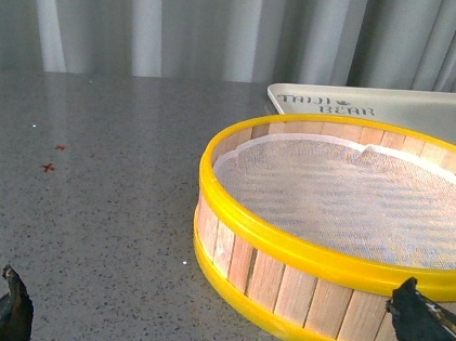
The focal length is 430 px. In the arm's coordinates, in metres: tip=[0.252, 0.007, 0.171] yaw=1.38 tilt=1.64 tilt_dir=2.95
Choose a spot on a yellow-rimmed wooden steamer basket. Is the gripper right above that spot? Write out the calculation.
Yellow-rimmed wooden steamer basket: pixel (320, 297)
Where the gripper would land: below the picture
Offset right in the picture ≈ 0.071 m
Offset up in the picture ≈ 0.096 m
Picture right, in the arm's axes = (cos(yaw), sin(yaw)) = (cos(1.38), sin(1.38)) = (0.190, 0.982)
Picture up, in the arm's axes = (-sin(yaw), cos(yaw)) = (-0.982, 0.190)
Move = offset right × picture right + offset up × picture up = 0.071 × (0.190, 0.982) + 0.096 × (-0.982, 0.190) = (-0.081, 0.088) m
New position = tip + move = (0.252, 0.007) + (-0.081, 0.088) = (0.171, 0.095) m
Length of the move = √((-0.081)² + 0.088²) = 0.120 m
Lined up (within 0.02 m)? 0.120 ≥ 0.02, so no
